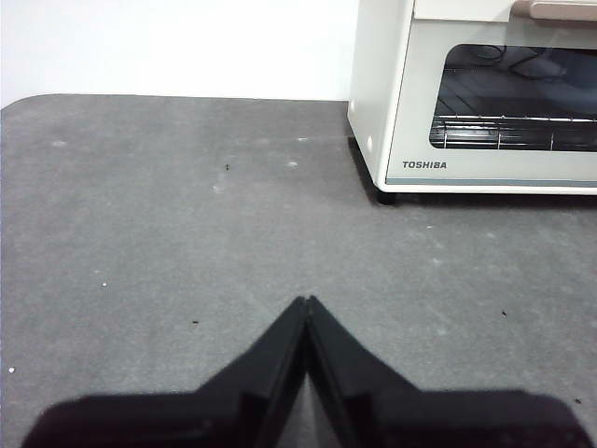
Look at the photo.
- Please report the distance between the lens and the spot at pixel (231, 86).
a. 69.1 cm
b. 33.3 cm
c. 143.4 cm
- a
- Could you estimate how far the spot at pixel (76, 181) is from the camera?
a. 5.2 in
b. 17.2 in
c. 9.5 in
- b
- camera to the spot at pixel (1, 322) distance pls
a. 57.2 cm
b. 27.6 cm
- b
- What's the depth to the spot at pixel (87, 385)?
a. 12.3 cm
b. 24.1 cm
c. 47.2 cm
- b
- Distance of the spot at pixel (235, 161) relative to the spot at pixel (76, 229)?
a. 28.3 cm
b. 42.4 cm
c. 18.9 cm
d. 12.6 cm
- c
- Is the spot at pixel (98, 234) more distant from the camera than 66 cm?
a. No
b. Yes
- a
